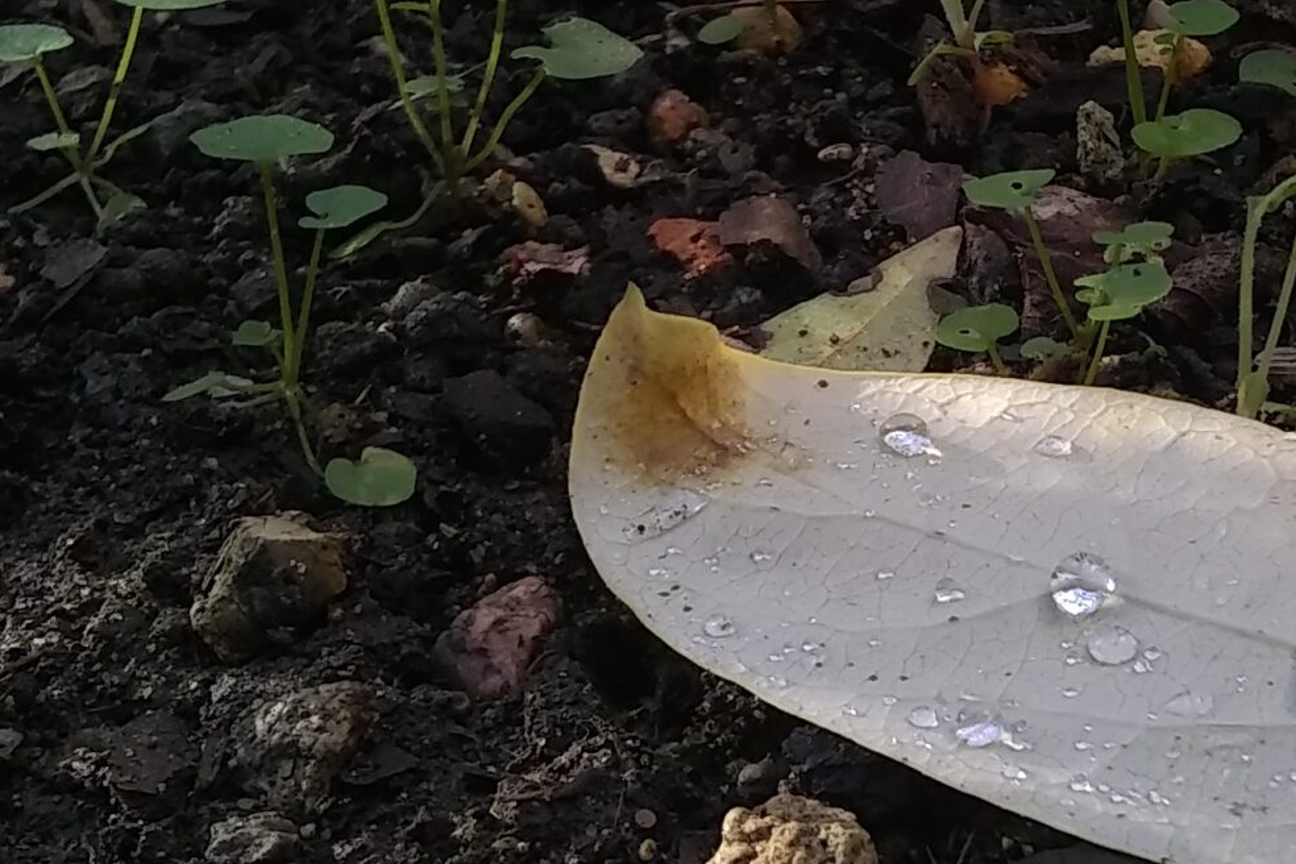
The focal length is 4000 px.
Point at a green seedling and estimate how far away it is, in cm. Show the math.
Location: (298, 286)
Edge pixels: (270, 115), (332, 493)
Apparent size = √((332 - 270)² + (493 - 115)²) = 383 px
True size ≈ 3.5 cm
Depth = focal length × true size / apparent size = 4000 × 3.5 / 383 = 36.6 cm
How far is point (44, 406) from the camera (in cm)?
37.0
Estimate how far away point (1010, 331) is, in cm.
35.4
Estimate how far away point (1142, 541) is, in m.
0.322
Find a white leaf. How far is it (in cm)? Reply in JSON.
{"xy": [1121, 621], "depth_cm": 31.6}
